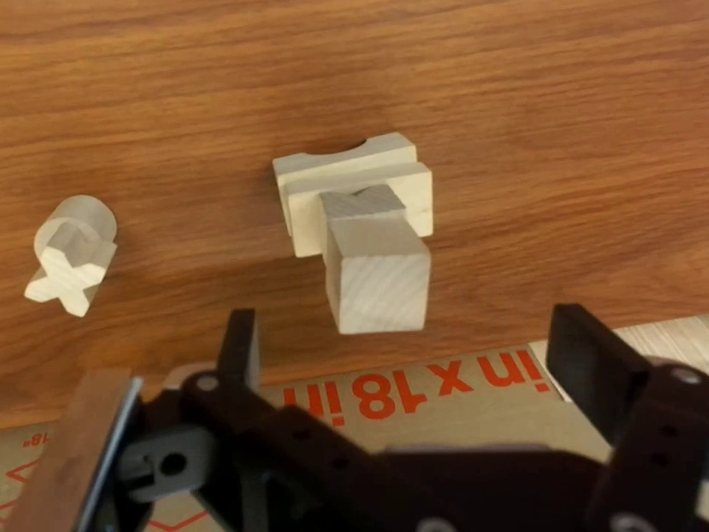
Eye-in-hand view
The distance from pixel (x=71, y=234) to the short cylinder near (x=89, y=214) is 0.9in.
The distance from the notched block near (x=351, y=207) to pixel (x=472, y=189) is 3.9in.
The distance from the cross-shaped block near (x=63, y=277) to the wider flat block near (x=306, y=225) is 3.8in.
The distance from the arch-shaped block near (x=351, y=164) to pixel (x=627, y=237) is 6.7in.
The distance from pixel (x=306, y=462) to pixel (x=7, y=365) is 10.2in.
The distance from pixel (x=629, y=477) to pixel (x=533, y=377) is 10.0in.
